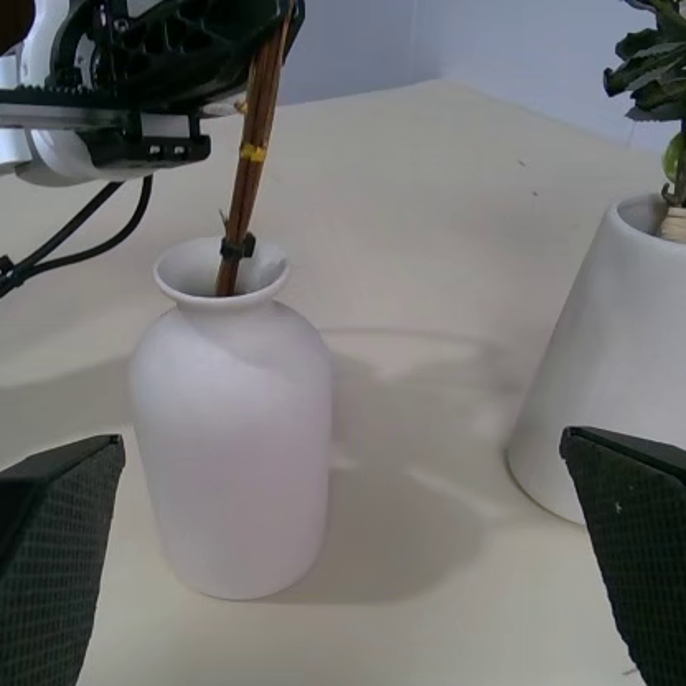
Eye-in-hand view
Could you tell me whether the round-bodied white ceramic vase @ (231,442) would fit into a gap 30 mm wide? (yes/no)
no
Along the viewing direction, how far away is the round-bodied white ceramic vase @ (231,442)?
209 mm
